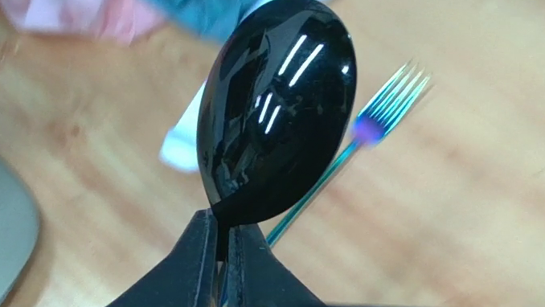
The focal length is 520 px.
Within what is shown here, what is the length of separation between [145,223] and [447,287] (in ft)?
0.667

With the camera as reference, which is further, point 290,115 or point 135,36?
point 135,36

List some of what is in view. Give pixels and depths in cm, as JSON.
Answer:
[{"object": "black spoon", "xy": [274, 109], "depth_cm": 11.6}]

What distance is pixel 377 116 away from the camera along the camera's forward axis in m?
0.381

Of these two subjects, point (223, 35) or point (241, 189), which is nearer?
point (241, 189)

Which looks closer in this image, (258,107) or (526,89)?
(258,107)

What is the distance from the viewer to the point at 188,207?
1.166 feet

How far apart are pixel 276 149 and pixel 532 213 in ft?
0.987

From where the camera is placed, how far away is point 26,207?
0.344 m

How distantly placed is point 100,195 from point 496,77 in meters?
0.299

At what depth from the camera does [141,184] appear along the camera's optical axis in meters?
0.360

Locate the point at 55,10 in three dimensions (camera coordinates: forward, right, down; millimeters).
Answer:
(375, -162, -107)

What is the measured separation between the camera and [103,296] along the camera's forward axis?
1.094ft

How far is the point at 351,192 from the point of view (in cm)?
36.3

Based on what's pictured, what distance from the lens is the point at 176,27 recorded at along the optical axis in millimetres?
403

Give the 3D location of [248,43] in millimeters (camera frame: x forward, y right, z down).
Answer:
(120, -6, -25)

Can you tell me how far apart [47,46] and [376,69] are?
0.836ft

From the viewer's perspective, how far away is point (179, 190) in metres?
0.360
